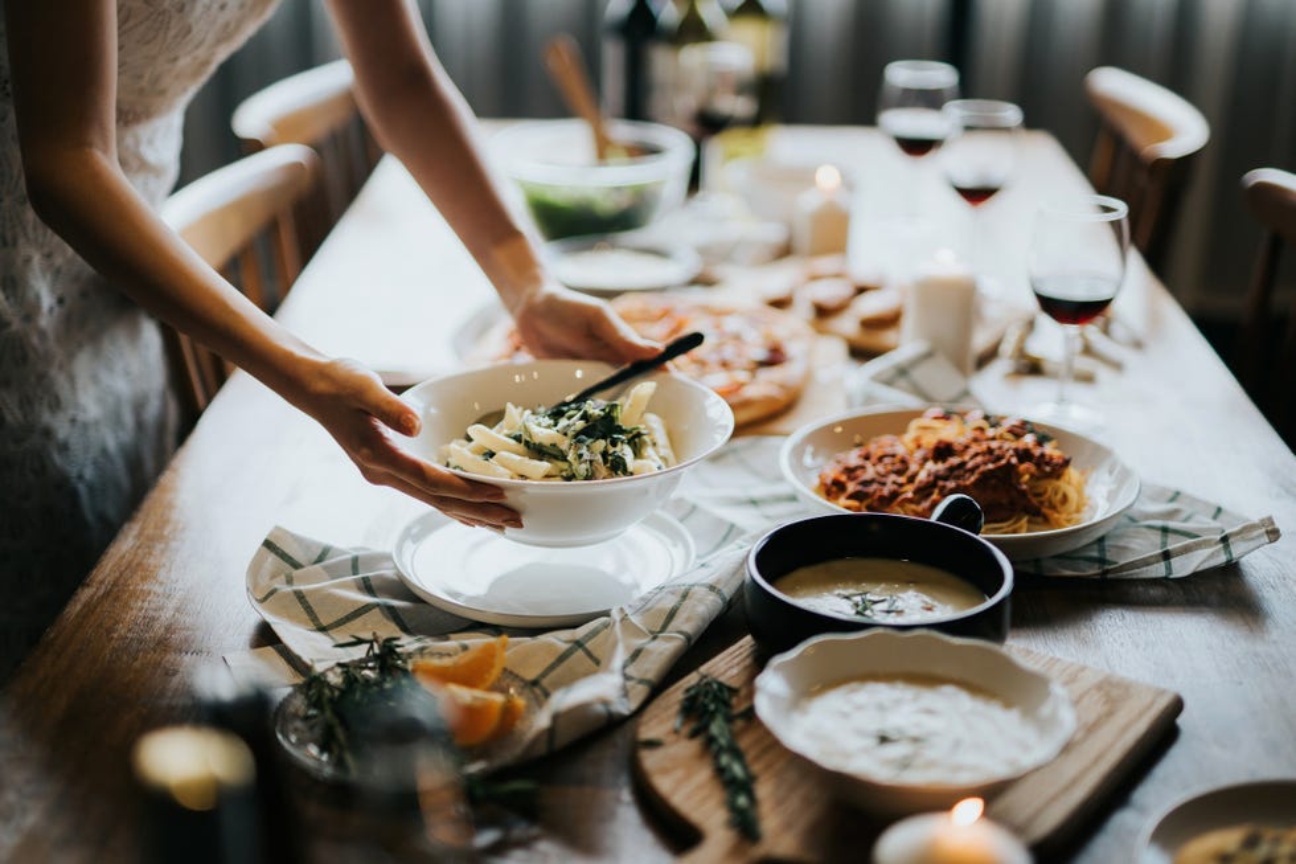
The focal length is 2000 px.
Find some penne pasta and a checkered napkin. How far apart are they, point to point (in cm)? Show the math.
Penne pasta: at (569, 442), depth: about 133.9 cm
Checkered napkin: at (538, 660), depth: about 122.6 cm
Offset across the image: about 13.4 cm
Depth offset = 133.9 - 122.6 = 11.3 cm
Distance = sqrt(offset across the image^2 + depth offset^2) = sqrt(13.4^2 + 11.3^2) = 17.5 cm
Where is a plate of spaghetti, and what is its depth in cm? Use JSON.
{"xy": [966, 461], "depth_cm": 140.0}
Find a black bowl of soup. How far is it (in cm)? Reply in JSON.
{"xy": [876, 578], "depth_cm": 125.2}
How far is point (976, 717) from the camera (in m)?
1.104
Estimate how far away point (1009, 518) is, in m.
1.379
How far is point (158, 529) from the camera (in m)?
1.404
